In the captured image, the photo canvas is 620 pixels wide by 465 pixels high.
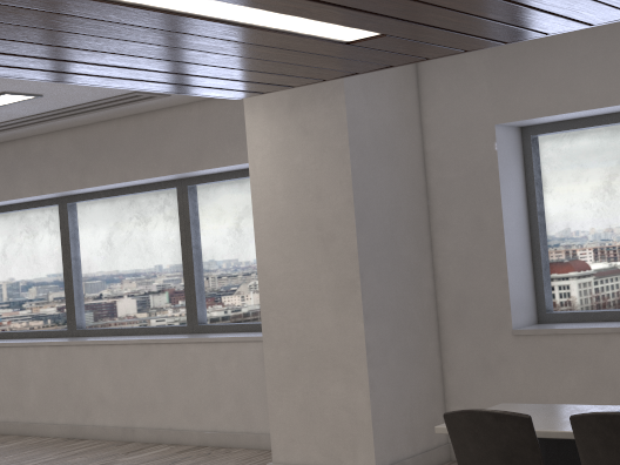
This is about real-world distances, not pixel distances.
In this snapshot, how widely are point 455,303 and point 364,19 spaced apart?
11.9ft

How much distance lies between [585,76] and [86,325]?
6045mm

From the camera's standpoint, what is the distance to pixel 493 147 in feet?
23.4

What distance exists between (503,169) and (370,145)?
3.13ft

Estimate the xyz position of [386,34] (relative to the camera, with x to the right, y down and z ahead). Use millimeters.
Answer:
(331, -852, 4458)

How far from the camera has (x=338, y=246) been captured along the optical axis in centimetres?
692

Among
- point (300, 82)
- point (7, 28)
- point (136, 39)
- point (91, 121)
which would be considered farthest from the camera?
point (91, 121)

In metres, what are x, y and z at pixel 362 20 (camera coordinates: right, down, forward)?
(0.21, -0.84, 4.11)

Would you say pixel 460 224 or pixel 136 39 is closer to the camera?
pixel 136 39

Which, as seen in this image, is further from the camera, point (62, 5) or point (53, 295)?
point (53, 295)

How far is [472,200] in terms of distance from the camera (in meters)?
7.25

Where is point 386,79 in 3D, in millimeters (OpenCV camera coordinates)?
(536, -1067, 7214)

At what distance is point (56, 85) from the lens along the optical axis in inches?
305

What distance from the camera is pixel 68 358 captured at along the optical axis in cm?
1023

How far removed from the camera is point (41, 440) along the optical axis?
10227 millimetres

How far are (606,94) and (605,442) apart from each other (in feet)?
11.7

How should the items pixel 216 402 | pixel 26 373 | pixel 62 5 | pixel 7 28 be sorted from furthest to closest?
1. pixel 26 373
2. pixel 216 402
3. pixel 7 28
4. pixel 62 5

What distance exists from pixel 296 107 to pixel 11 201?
4.82m

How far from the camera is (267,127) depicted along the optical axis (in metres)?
7.29

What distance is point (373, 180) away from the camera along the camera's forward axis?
23.0ft

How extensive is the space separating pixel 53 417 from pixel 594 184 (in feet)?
19.5

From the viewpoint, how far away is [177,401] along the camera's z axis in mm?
9276

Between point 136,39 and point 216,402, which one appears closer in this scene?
point 136,39
